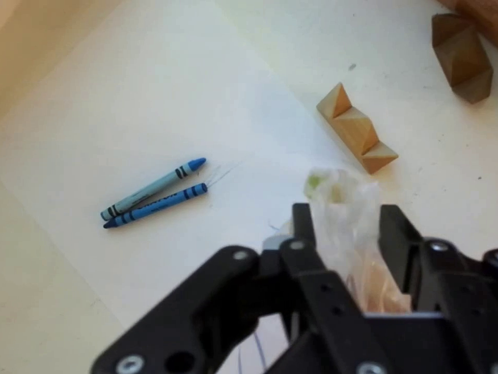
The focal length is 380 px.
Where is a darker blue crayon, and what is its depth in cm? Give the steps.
Position in the image: (162, 205)
Endpoints: (104, 227), (206, 186)
Apparent size = √((206 - 104)² + (227 - 186)²) = 110 px
Actual size ≈ 8.5 cm
Depth = focal length × actual size / apparent size = 380 × 8.5 / 110 = 29.4 cm
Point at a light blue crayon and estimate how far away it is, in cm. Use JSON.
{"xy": [147, 191], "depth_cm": 28.5}
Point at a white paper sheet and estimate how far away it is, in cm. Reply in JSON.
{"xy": [147, 93], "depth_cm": 29.0}
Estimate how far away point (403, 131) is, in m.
0.27
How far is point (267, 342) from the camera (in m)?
0.29
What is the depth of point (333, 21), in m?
0.28
